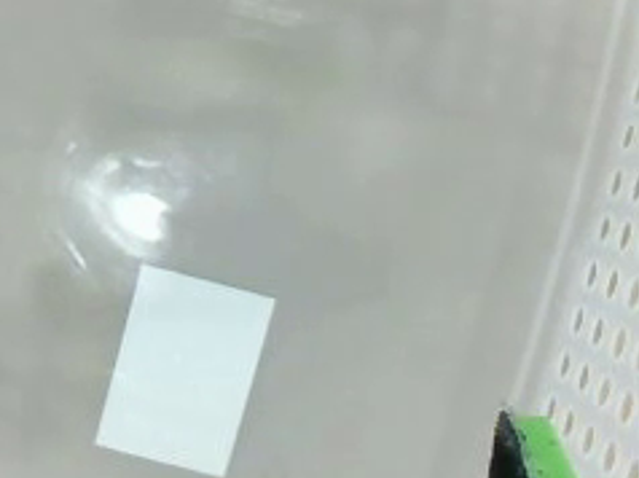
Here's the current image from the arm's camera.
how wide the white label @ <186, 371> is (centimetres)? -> ~3.6 cm
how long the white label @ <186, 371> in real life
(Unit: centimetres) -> ~5.1 cm
